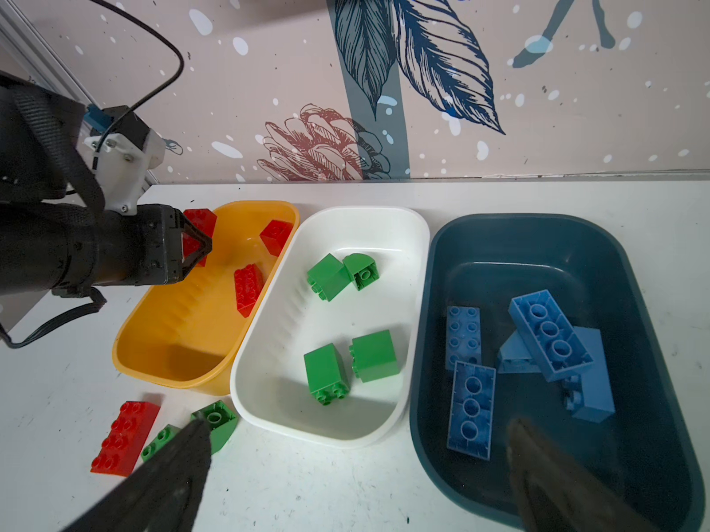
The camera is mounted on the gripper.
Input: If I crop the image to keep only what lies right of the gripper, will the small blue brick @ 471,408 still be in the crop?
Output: yes
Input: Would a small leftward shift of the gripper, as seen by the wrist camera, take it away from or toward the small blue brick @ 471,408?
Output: away from
